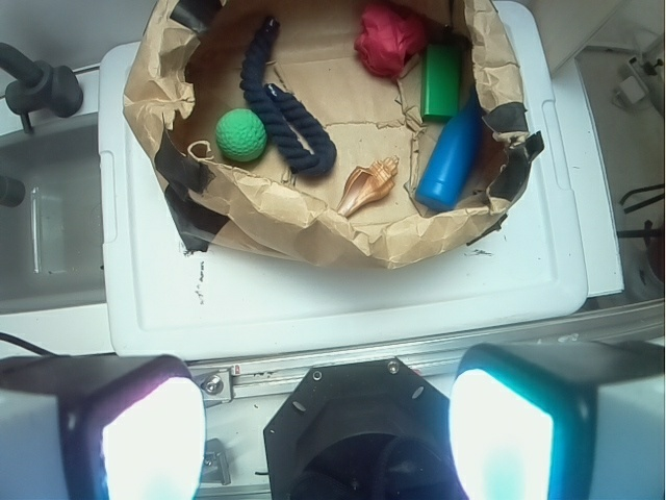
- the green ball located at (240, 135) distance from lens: 26.9 cm.
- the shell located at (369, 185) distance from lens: 28.7 cm.
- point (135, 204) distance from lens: 29.8 cm.
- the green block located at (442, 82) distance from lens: 28.8 cm.
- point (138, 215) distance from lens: 29.8 cm.
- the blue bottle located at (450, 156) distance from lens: 27.2 cm.
